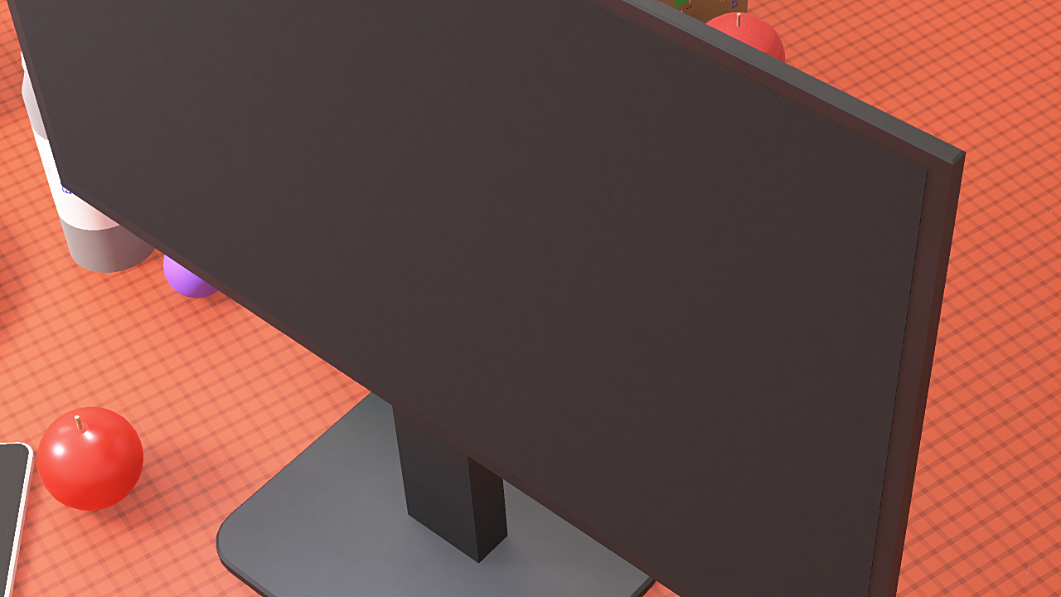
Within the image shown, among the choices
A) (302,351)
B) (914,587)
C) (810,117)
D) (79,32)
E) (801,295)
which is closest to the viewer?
(810,117)

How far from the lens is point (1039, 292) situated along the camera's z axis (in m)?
1.276

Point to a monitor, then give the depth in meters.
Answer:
(533, 283), 0.898 meters

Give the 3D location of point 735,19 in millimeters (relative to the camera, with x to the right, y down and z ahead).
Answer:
(140, -191, 1377)

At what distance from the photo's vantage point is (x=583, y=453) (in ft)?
3.151

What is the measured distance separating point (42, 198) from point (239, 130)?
1.376ft

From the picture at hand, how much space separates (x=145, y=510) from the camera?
119.0cm

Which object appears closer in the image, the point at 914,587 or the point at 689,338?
the point at 689,338

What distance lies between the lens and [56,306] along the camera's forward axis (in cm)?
130.5

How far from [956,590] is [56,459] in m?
0.515

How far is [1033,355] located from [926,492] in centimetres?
13.0

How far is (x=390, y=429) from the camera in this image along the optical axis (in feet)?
3.970

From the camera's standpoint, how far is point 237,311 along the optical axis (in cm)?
129.5

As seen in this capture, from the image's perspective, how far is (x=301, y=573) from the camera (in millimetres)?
1142

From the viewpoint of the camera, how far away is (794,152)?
0.721 meters

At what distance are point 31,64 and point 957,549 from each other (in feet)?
1.931

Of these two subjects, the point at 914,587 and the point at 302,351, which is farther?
the point at 302,351

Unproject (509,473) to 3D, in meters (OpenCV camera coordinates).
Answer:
(-0.011, 0.089, 1.026)
